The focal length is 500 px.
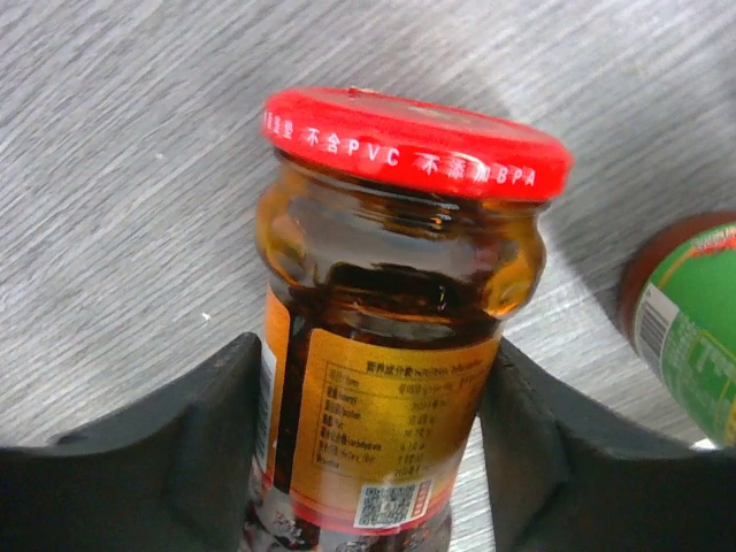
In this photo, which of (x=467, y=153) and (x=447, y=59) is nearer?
(x=467, y=153)

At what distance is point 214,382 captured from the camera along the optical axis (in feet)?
0.331

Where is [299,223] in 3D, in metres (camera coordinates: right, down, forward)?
(-0.013, -0.010, 0.092)

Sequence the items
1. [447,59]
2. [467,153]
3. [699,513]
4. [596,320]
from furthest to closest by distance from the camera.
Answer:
[596,320]
[447,59]
[467,153]
[699,513]

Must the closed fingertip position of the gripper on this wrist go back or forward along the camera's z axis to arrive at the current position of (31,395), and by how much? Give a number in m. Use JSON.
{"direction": "forward", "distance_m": 0.037}

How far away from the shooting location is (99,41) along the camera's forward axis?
0.447 ft

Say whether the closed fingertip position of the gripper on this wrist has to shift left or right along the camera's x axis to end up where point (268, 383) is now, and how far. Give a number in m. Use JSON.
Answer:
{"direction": "left", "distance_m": 0.022}

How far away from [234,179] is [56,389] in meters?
0.110

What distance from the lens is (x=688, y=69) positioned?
13.0 centimetres

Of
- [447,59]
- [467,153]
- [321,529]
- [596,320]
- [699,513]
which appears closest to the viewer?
[699,513]

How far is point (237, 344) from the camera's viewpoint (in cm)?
12.5

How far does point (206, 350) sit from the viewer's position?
0.572 feet

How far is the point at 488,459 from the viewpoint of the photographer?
124mm

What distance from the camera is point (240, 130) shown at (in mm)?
144

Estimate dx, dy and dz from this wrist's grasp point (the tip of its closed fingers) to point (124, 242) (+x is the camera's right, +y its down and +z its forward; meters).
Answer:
(-0.077, -0.030, 0.010)

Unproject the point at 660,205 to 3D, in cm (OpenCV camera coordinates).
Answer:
(8.6, -2.1, 14.5)

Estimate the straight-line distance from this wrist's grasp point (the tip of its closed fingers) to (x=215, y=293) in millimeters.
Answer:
54

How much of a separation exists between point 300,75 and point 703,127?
0.112 meters

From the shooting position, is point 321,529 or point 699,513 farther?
point 321,529

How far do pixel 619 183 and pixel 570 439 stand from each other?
0.098m

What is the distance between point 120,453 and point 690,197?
0.513ft

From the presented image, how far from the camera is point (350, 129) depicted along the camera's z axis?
8.0cm

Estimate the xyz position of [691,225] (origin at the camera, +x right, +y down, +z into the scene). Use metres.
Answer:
(0.091, -0.014, 0.137)

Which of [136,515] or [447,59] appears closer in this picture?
[136,515]

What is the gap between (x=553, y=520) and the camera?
0.080 m

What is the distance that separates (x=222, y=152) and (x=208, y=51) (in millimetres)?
27

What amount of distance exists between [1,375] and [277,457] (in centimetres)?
13.6
